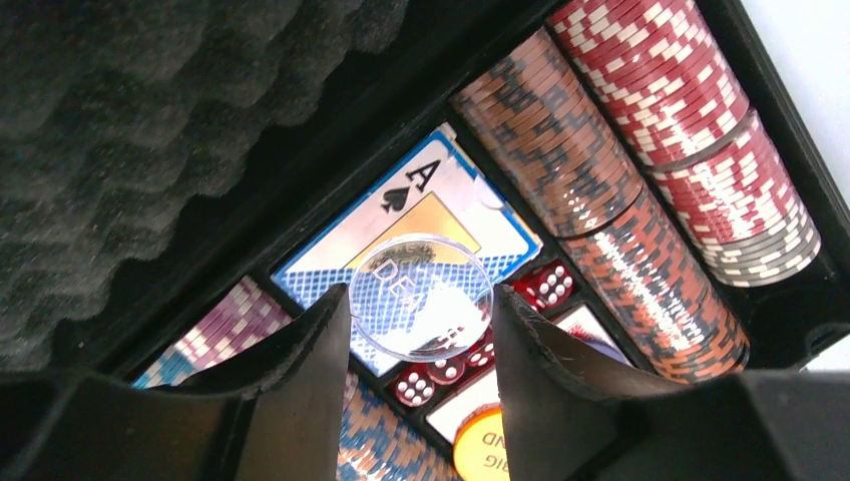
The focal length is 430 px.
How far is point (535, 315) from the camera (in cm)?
10.7
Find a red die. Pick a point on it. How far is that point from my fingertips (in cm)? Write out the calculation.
Where the fingertips would meet: at (422, 293), depth: about 14.9 cm
Red die: at (411, 385), depth: about 19.3 cm
Ahead = object depth - fingertip depth = 19.3 - 14.9 = 4.4 cm
Right of the fingertips: about -0.6 cm
Down from the fingertips: about 4.7 cm
Straight-line distance = sqrt(ahead^2 + right^2 + down^2) = sqrt(4.4^2 + (-0.6)^2 + 4.7^2) = 6.5 cm
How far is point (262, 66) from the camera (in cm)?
10.5
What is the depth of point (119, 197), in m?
0.12
